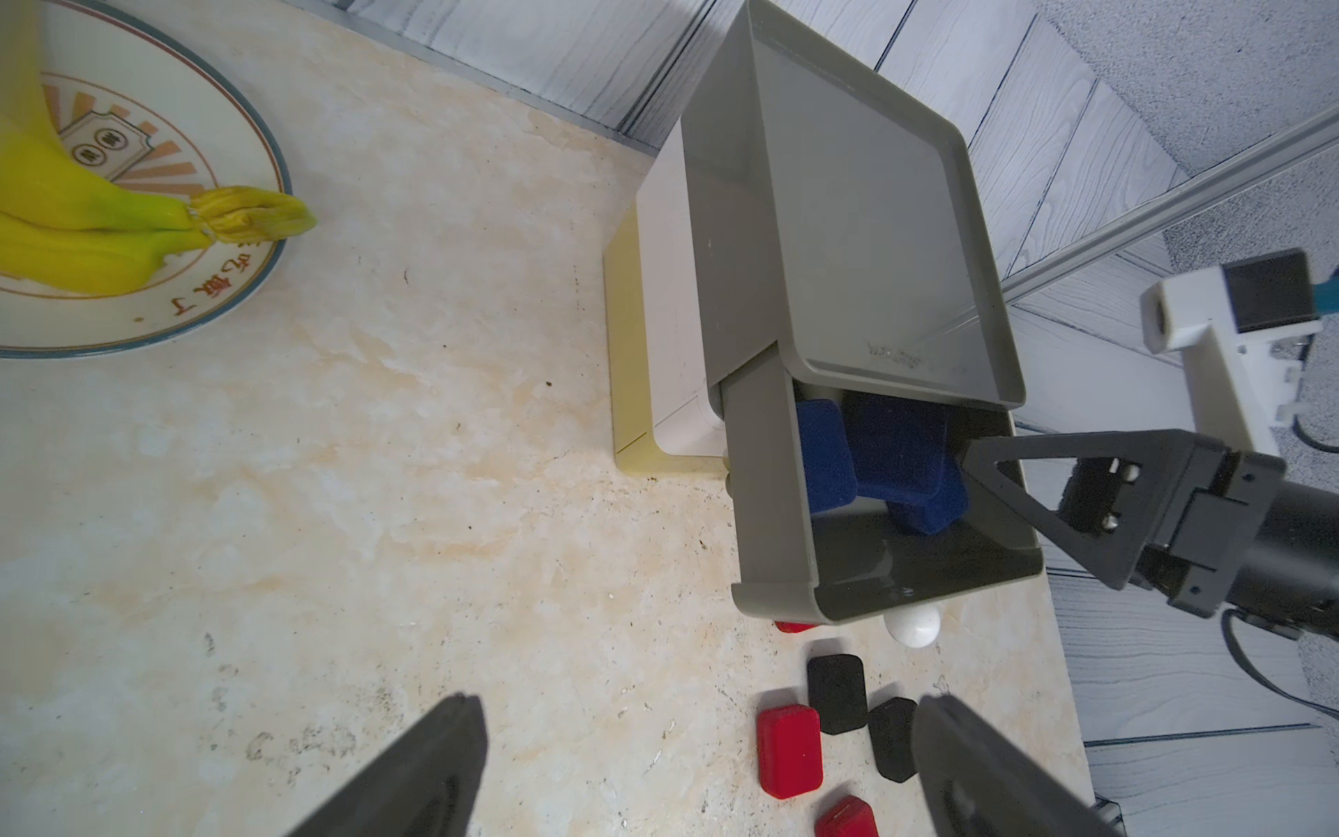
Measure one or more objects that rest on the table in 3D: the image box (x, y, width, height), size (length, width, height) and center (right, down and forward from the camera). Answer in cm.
red block: [757, 704, 66, 95]; [5.8, 4.9, 2.4]; [9.3, 25.3, 36.9] cm
black block: [807, 654, 60, 81]; [5.7, 5.0, 2.3]; [14.8, 23.1, 40.8] cm

